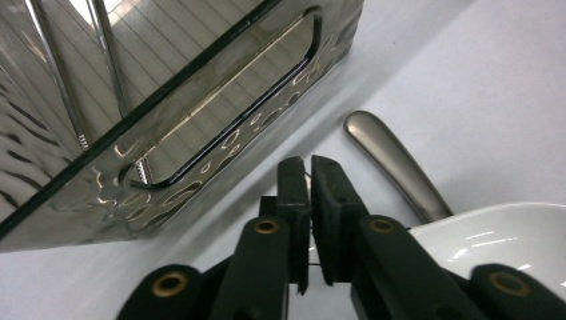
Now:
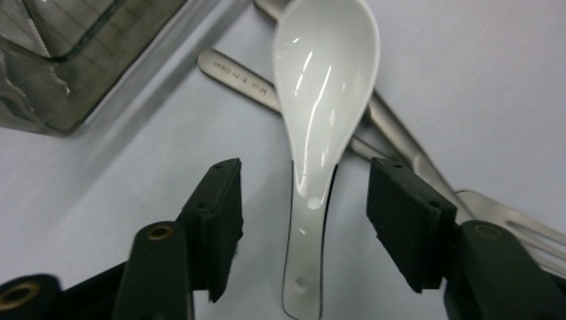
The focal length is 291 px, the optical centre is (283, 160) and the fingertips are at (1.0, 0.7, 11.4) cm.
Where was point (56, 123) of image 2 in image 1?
[131, 225]
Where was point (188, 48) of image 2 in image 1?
[274, 161]
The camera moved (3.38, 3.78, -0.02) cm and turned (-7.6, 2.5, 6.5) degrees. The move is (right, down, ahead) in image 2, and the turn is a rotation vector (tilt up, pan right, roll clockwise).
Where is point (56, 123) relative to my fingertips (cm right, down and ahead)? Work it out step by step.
Match in image 1: (131, 225)
Lens distortion: small
With the camera's turn undone = (131, 225) rotated by (7.6, -2.5, -6.5) degrees = (125, 204)
Parallax in y = 204 - 123 = 81 px
Pixels from centre = 204 - 160 = 44 px
Depth = (focal length * move down - pixels from centre * move ahead) / parallax = (291 * 3.78 - 44 * (-0.02)) / 81 = (1099.98 - (-0.88)) / 81 = 1100.86 / 81 = 13.6 cm
Right of the camera = (x - centre x) * depth / focal length = (56 - 283) * 13.6 / 291 = -10.6 cm
Down from the camera = (y - centre y) * depth / focal length = (123 - 160) * 13.6 / 291 = -1.7 cm
From the fingertips = (right, down, depth) - fingertips = (-10.6, -1.7, 13.6) - (1.0, 0.7, 11.4) = (-11.6, -2.4, 2.2) cm
Between the fingers? no
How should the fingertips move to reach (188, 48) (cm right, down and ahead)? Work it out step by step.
Match in image 1: (274, 161)
Lens distortion: small
With the camera's turn undone = (274, 161) rotated by (7.6, -2.5, -6.5) degrees = (259, 124)
Parallax in y = 124 - 48 = 76 px
Pixels from centre = 124 - 160 = -36 px
Depth = (focal length * move down - pixels from centre * move ahead) / parallax = (291 * 3.78 - (-36) * (-0.02)) / 76 = (1099.98 - 0.72) / 76 = 1099.26 / 76 = 14.5 cm
Right of the camera = (x - centre x) * depth / focal length = (188 - 283) * 14.5 / 291 = -4.7 cm
Down from the camera = (y - centre y) * depth / focal length = (48 - 160) * 14.5 / 291 = -5.6 cm
From the fingertips = (right, down, depth) - fingertips = (-4.7, -5.6, 14.5) - (1.0, 0.7, 11.4) = (-5.7, -6.3, 3.1) cm
Between the fingers? no
